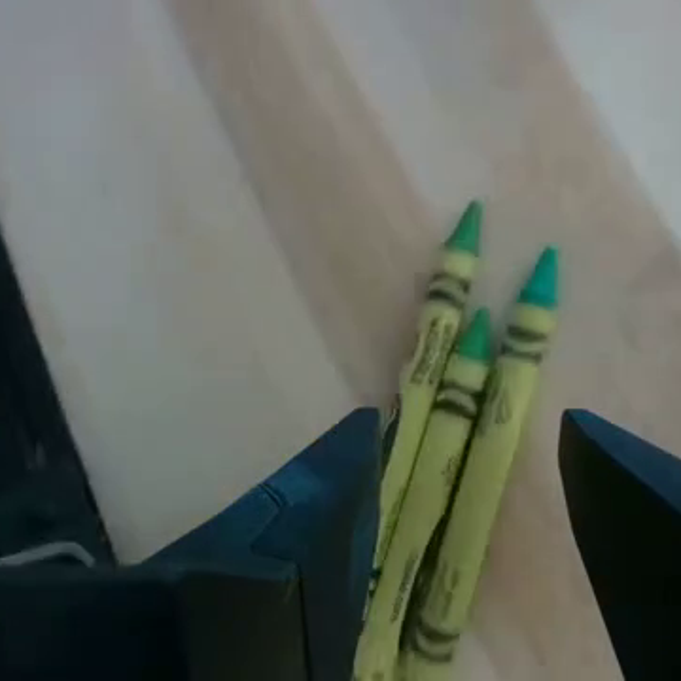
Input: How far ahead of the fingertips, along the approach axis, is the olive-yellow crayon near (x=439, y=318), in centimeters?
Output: Still 1.9 centimeters.
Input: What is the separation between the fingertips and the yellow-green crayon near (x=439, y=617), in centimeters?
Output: 3.4 centimeters from the fingertips.
